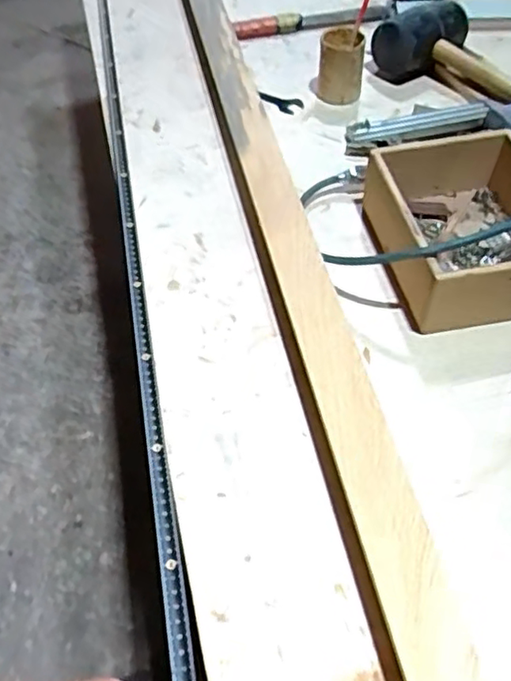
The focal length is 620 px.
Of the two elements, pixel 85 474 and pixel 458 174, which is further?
pixel 85 474

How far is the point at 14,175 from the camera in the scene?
75.07 inches

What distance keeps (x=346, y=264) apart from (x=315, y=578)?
31.0cm

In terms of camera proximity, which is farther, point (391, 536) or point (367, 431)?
point (367, 431)

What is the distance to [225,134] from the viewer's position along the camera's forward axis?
81.4 centimetres

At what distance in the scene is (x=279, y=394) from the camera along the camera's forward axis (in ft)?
2.000

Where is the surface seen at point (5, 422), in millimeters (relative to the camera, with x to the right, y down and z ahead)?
(-589, 193, 1455)

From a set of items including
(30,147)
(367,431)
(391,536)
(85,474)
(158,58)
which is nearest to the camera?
(391,536)

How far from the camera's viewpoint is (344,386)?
552mm

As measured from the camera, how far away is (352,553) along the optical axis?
19.04 inches

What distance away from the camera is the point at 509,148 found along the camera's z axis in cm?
71.5

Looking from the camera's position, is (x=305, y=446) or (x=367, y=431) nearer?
(x=367, y=431)

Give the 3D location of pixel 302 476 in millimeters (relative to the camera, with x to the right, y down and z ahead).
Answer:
(41, 119, 557)

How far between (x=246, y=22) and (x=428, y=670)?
924mm

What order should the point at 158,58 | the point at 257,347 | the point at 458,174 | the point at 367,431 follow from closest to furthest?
the point at 367,431
the point at 257,347
the point at 458,174
the point at 158,58

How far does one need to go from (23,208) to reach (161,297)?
1.371 meters

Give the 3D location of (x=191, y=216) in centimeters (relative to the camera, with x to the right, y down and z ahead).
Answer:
(-7.8, -15.2, 75.6)

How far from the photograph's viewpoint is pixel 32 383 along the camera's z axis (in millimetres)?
1530

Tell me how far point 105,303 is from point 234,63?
3.288 ft

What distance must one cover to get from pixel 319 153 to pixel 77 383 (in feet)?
3.003

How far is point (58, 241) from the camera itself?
1.737 metres

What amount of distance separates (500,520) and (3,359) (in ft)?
4.347

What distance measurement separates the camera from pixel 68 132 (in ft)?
6.500
